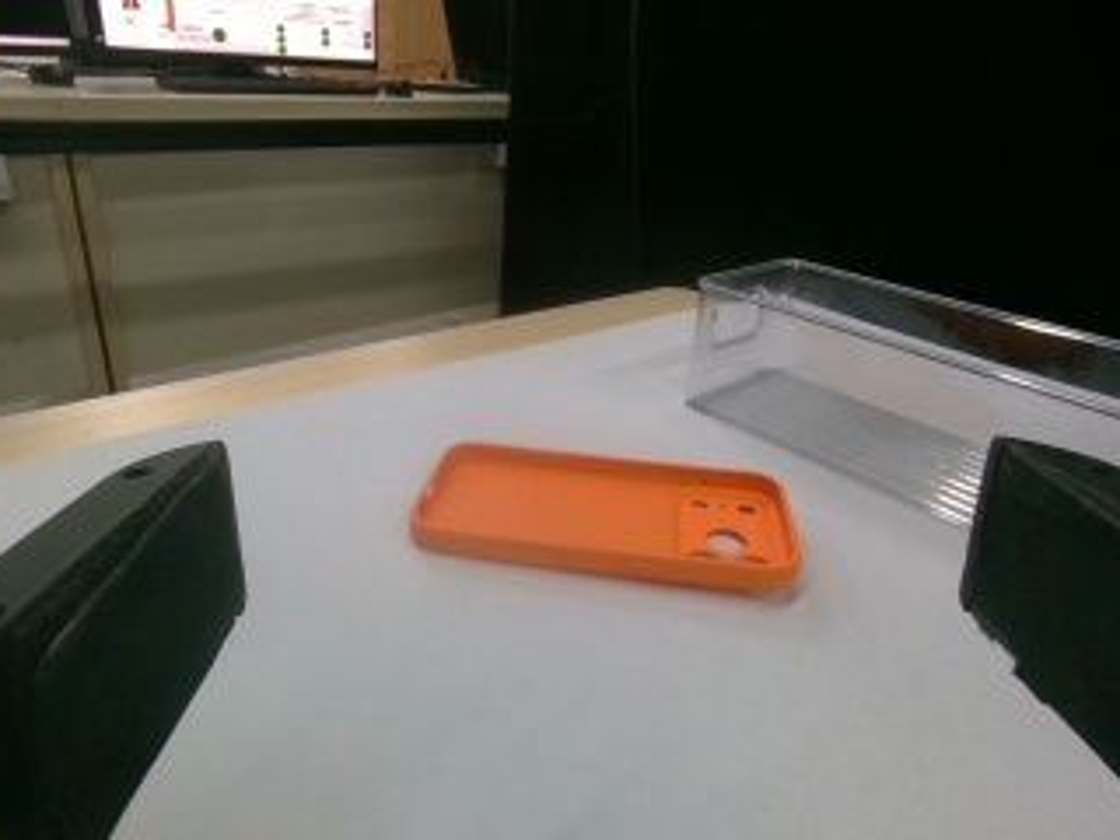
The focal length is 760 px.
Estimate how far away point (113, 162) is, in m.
1.254
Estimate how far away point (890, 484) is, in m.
0.351
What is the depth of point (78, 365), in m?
1.331
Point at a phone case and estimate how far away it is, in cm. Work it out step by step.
Position in the image: (670, 523)
Edges: (420, 495), (796, 536)
Size in the image = √((796 − 420)² + (536 − 495)²) = 378 px
True size ≈ 15.5 cm
Depth = focal length × true size / size in the image = 760 × 15.5 / 378 = 31.2 cm
